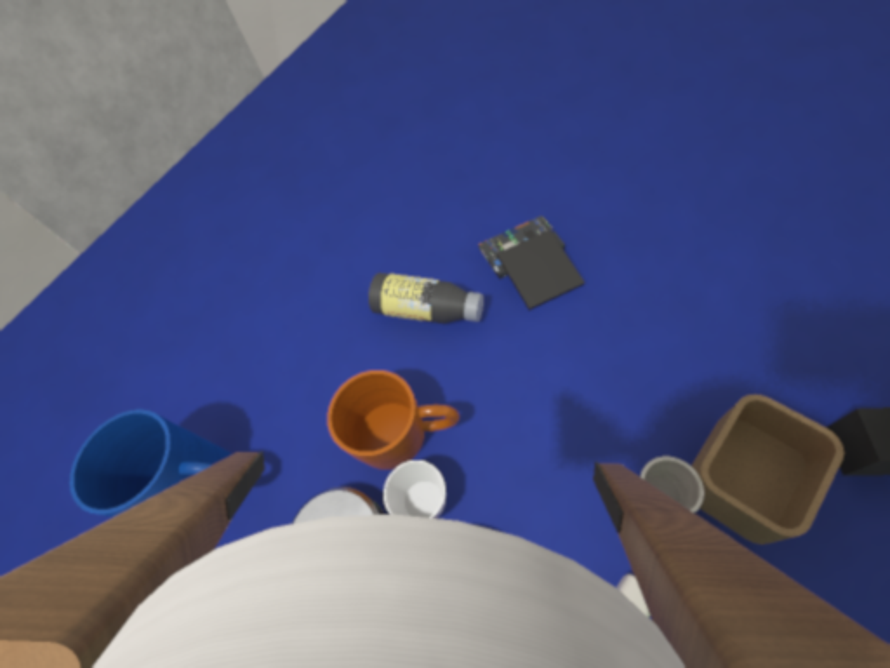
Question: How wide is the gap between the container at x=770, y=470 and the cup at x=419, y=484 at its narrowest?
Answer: 201 mm

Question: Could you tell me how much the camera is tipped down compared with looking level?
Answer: 59°

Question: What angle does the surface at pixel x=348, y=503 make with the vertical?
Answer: 89°

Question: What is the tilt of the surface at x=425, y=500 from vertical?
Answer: 90°

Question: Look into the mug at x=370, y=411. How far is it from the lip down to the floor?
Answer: 64 mm

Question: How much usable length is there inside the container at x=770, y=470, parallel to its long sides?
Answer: 85 mm

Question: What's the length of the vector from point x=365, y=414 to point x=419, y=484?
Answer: 91 mm

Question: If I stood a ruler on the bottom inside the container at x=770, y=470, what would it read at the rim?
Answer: 45 mm

